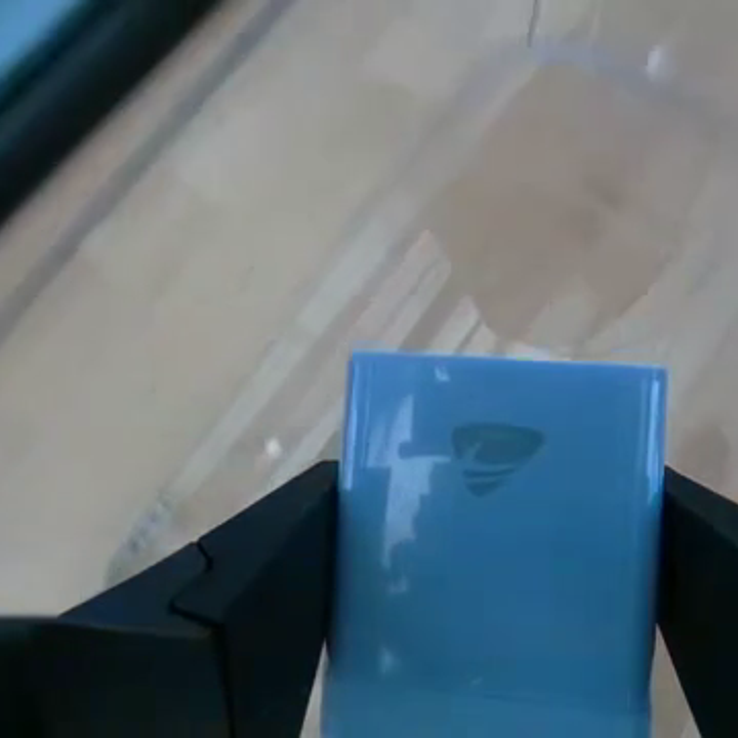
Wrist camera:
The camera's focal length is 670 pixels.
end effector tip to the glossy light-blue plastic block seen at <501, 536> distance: 0.020 metres.
